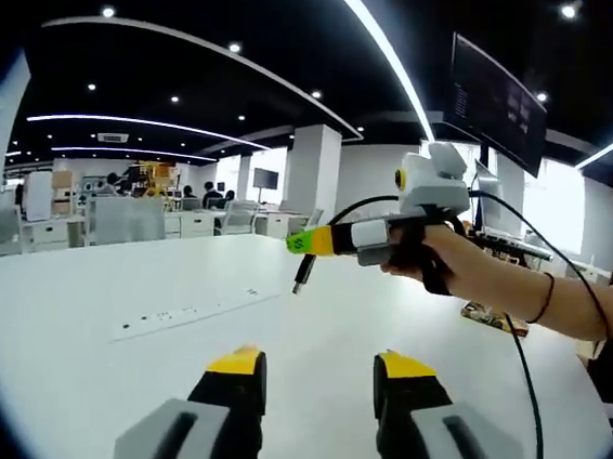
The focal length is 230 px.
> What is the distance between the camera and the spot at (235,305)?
about 33.0 cm
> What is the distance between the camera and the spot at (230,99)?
about 348.6 cm
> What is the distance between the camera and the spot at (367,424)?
about 12.7 cm
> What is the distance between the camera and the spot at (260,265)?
about 56.9 cm
